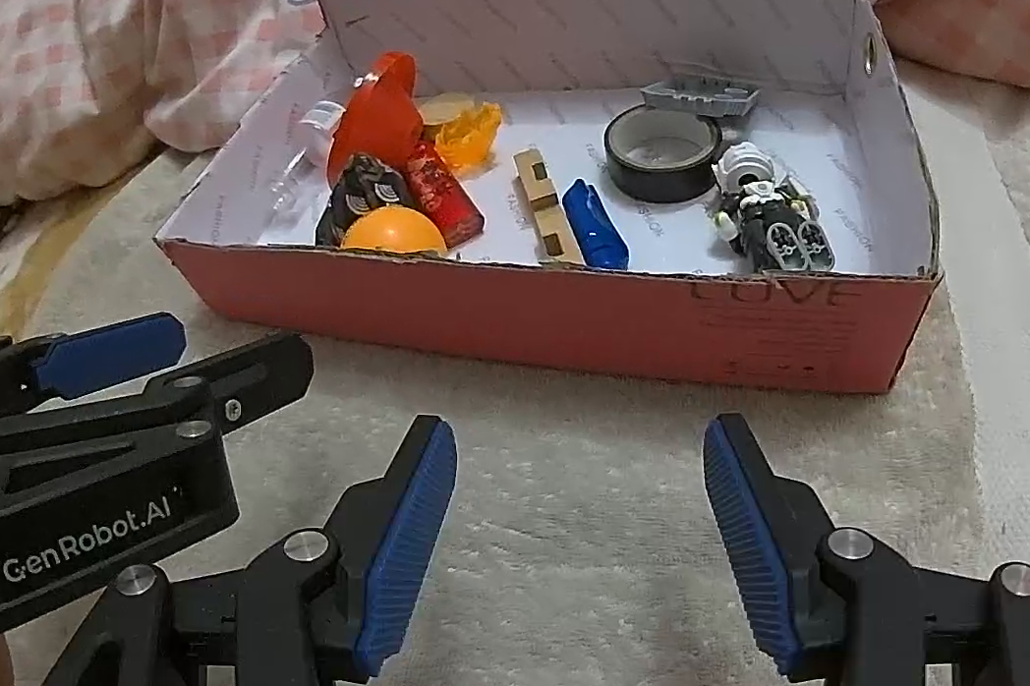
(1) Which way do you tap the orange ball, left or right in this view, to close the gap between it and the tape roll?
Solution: right
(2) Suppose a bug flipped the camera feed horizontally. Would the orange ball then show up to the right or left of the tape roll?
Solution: right
